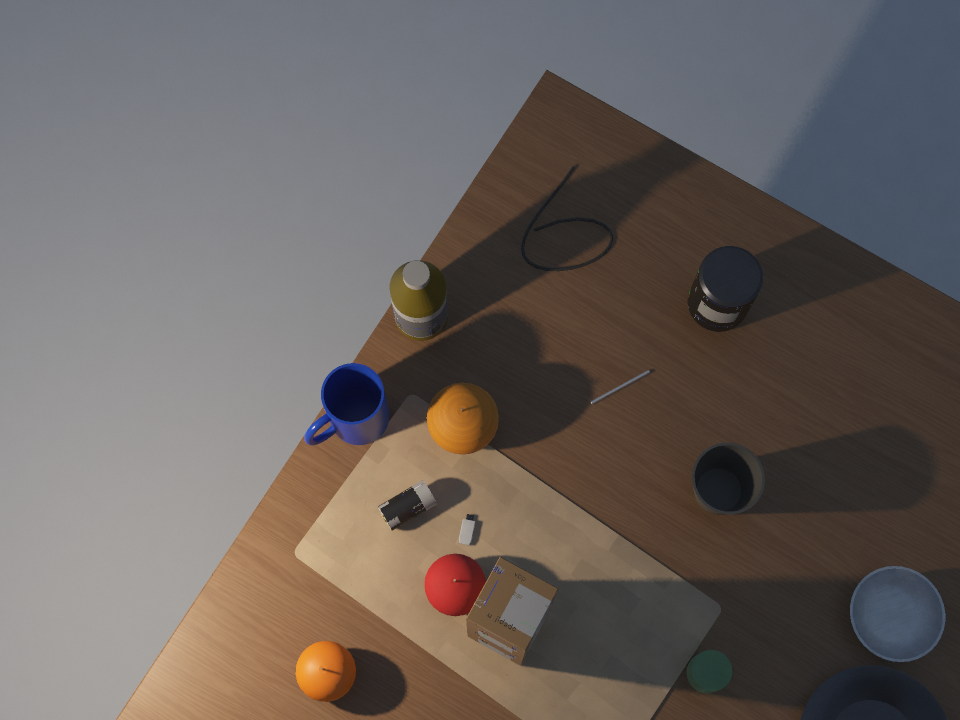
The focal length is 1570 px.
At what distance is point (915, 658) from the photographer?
1.771 meters

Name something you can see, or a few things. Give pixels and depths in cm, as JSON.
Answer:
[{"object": "plug", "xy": [467, 530], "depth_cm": 182.7}, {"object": "cylinder", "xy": [709, 671], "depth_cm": 175.1}]

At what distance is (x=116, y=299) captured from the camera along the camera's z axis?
8.343ft

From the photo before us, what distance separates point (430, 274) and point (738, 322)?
0.384 m

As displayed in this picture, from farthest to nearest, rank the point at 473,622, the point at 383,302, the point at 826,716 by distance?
the point at 383,302 > the point at 826,716 > the point at 473,622

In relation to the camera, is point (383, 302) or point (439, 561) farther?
point (383, 302)

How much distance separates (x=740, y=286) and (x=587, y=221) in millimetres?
231

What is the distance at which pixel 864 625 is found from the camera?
180.1cm

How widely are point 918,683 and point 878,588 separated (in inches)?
4.50

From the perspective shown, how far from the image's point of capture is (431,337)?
1.891m

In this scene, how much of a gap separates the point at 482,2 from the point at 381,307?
22.41 inches

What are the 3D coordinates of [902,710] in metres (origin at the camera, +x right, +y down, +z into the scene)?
(0.478, 0.397, 1.777)

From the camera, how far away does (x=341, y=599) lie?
181.5cm

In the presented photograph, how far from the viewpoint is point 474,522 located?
1829 millimetres

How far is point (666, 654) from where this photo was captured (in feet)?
5.893

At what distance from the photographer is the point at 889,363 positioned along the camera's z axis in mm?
1889

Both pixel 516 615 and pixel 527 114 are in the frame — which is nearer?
pixel 516 615

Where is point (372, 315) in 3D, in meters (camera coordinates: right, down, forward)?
(-0.174, -0.072, 2.536)
